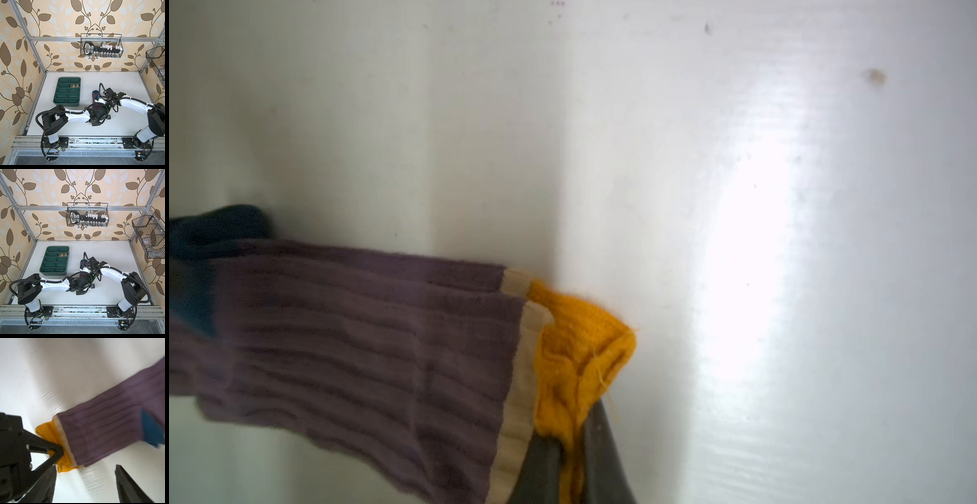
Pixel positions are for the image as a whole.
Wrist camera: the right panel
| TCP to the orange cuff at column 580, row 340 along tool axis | 0.5 centimeters |
